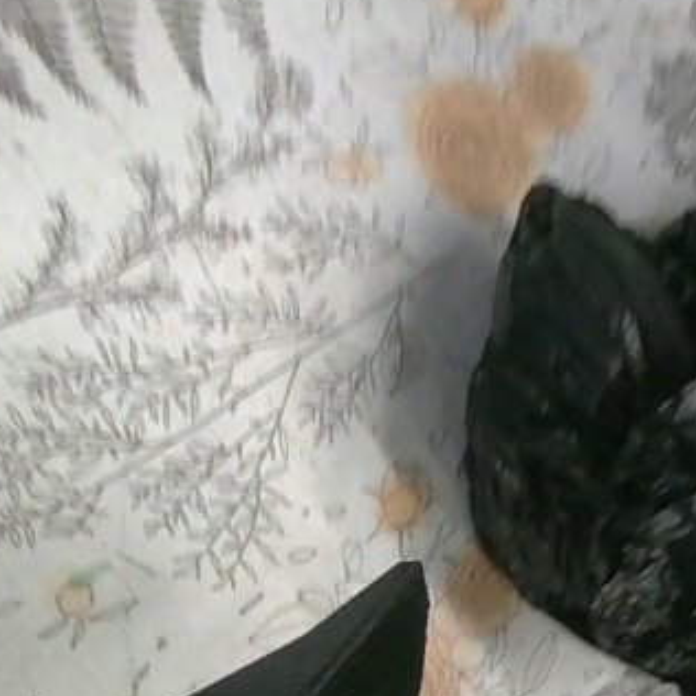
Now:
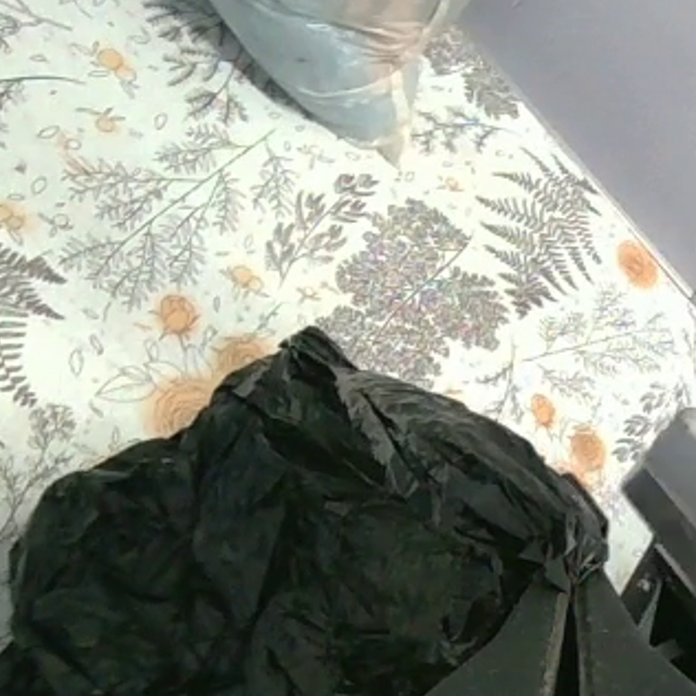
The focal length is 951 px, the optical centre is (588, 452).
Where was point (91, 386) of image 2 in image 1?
[346, 55]
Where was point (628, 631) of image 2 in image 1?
on the gripper
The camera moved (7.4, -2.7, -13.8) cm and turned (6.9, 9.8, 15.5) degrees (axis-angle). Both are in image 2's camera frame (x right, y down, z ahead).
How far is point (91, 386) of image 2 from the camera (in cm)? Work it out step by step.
In image 1: (346, 55)
Lens distortion: small
Corrected for the turn = (346, 55) rotated by (-6.9, -9.8, -15.5) degrees = (90, 263)
Parallax in y = 263 - 386 = -123 px
Pixels from centre = 263 - 452 = -189 px
Depth = (focal length * move down - pixels from centre * move ahead) / parallax = (951 * (-2.7) - (-189) * (-13.8)) / (-123) = (-2567.7 - 2608.2) / (-123) = -5175.9 / (-123) = 42.1 cm
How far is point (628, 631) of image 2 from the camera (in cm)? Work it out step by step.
In image 1: it moves with the camera, so can't triangulate
Depth: about 11.2 cm
